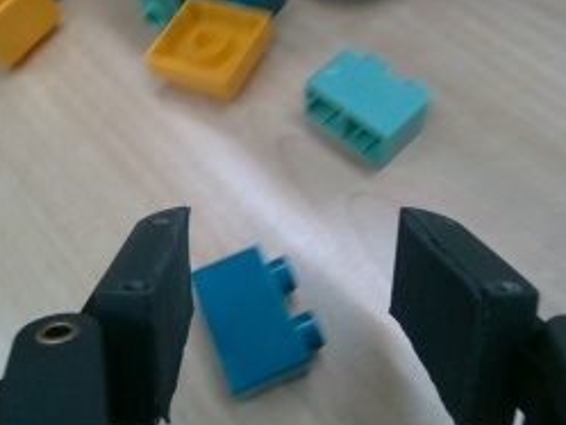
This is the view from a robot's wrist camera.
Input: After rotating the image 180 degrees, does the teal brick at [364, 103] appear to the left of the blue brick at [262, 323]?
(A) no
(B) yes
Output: (B)
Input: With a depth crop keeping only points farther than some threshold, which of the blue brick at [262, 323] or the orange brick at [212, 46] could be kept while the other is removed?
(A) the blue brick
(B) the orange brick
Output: (B)
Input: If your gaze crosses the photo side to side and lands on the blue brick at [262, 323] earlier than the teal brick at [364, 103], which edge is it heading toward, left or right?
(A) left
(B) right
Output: (B)
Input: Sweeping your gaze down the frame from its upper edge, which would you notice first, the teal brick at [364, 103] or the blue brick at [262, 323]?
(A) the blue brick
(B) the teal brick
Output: (B)
